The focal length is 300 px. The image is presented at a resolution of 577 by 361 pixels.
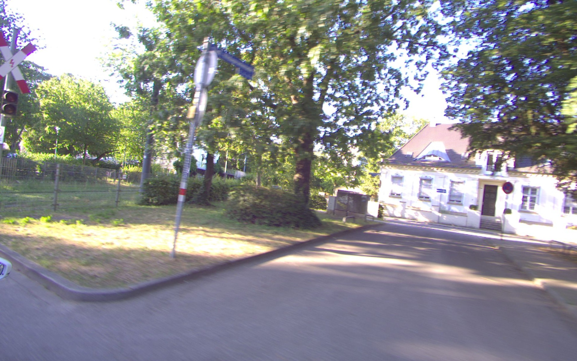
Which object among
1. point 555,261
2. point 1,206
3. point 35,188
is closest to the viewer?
point 1,206

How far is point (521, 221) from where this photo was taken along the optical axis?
83.6 feet

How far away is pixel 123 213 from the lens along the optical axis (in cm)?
929

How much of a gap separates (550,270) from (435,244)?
11.1 ft

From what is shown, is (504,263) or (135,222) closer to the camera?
(135,222)

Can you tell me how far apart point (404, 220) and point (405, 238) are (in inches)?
631

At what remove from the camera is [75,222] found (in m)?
6.80

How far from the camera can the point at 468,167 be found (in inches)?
1087

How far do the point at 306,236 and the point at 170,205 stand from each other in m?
7.36

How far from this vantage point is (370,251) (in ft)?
26.2

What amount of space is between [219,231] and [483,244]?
11497 millimetres

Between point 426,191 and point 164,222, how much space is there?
27.6 meters

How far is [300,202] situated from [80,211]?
6726 mm

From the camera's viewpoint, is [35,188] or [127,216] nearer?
[127,216]

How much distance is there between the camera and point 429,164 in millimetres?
29501

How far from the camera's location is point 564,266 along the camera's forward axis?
337 inches

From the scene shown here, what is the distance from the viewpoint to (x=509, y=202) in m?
26.2

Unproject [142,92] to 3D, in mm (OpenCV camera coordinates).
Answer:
(-4719, -2966, 9529)

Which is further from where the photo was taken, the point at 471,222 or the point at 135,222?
the point at 471,222

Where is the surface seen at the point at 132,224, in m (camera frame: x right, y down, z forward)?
(-3.86, 0.85, 7.28)

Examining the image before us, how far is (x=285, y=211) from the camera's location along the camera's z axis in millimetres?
9533

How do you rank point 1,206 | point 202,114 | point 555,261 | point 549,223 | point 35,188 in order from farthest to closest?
point 549,223, point 35,188, point 555,261, point 1,206, point 202,114

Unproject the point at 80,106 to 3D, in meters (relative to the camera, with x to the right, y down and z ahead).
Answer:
(-17.90, -6.74, 25.33)
